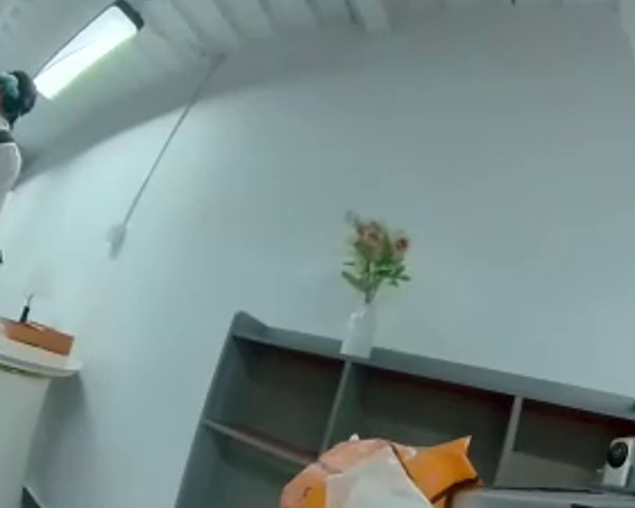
Question: How far apart are pixel (146,175) and pixel (289,323) in real space, point to point? In cm, please.
Answer: 127.3 cm

Question: Work out how far pixel (75,490) is from pixel (332,243). In cm, please.
Answer: 131.0 cm

Question: What's the depth to pixel (289,323)? In cm, please.
Answer: 89.1 cm

Question: the depth at pixel (418,393)? In cm, please.
Answer: 65.4 cm

Question: Can you tell me which is farther away, pixel (332,243) or pixel (280,96)?
Answer: pixel (280,96)

Question: Which sits in front relative to the camera, pixel (549,343) or pixel (146,175)?
Answer: pixel (549,343)

Question: pixel (75,490) further than 160 cm from cam
Answer: no

